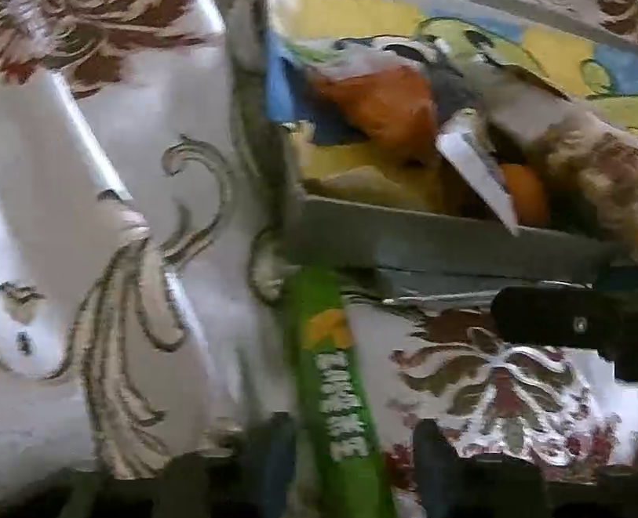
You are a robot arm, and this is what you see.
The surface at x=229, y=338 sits 172mm from the camera.
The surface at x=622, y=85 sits 417mm from the camera.
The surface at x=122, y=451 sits 119mm from the camera.
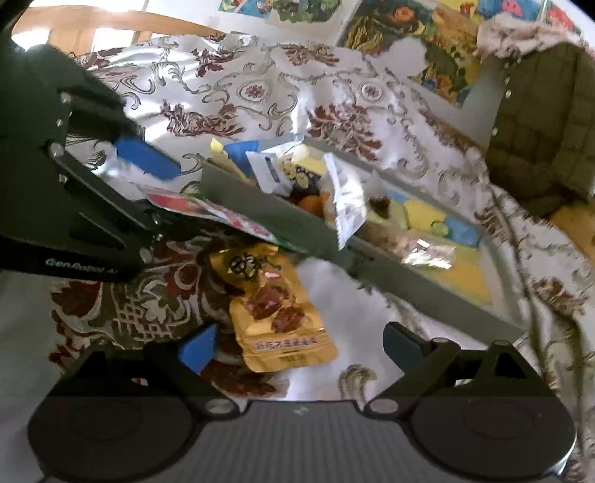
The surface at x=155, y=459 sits 33mm from the camera.
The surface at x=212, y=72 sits 496mm from the camera.
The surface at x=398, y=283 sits 211mm from the camera.
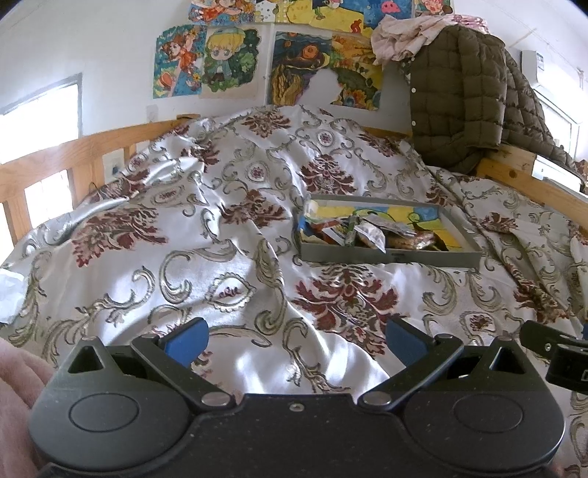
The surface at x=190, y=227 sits 409mm from the camera.
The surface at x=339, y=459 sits 40mm from the camera.
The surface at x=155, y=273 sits 272mm from the camera.
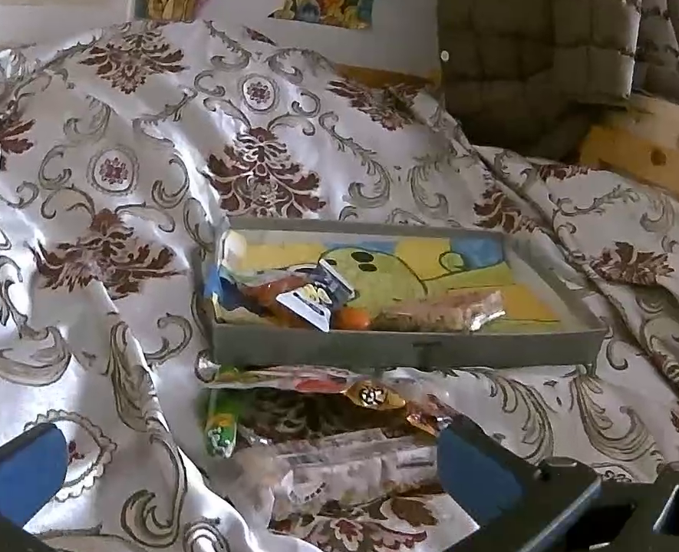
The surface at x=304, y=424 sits 366mm from the camera.
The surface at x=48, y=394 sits 288mm from the camera.
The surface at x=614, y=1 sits 760mm from the camera.
